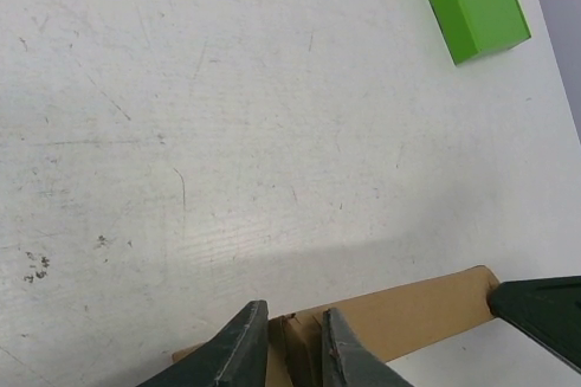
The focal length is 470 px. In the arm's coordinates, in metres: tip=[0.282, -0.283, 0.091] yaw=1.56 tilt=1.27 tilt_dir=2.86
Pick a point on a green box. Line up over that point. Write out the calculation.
Green box: at (475, 5)
Spot straight below the gripper: (293, 315)
Error right in the picture: about 0.234 m
Error up in the picture: about 0.312 m
Picture right, in the arm's axes = (cos(yaw), sin(yaw)) = (cos(1.56), sin(1.56)) = (0.011, 1.000)
Picture up, in the arm's axes = (-sin(yaw), cos(yaw)) = (-1.000, 0.011)
Move = error right * picture right + error up * picture up = 0.234 * (0.011, 1.000) + 0.312 * (-1.000, 0.011) = (-0.309, 0.237) m
New position = tip + move = (0.282, -0.283) + (-0.309, 0.237) = (-0.027, -0.046) m
Distance to move = sqrt((-0.309)^2 + 0.237^2) = 0.389 m
Lined up before moving (within 0.02 m)? 0.389 >= 0.02, so no
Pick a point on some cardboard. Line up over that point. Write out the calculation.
Cardboard: at (396, 321)
Spot straight below the gripper: (293, 315)
Error right in the picture: about 0.050 m
Error up in the picture: about 0.004 m
Picture right, in the arm's axes = (cos(yaw), sin(yaw)) = (cos(1.56), sin(1.56)) = (0.011, 1.000)
Picture up, in the arm's axes = (-sin(yaw), cos(yaw)) = (-1.000, 0.011)
Move = error right * picture right + error up * picture up = 0.050 * (0.011, 1.000) + 0.004 * (-1.000, 0.011) = (-0.003, 0.050) m
New position = tip + move = (0.282, -0.283) + (-0.003, 0.050) = (0.279, -0.233) m
Distance to move = sqrt((-0.003)^2 + 0.050^2) = 0.050 m
Lined up before moving (within 0.02 m)? 0.050 >= 0.02, so no
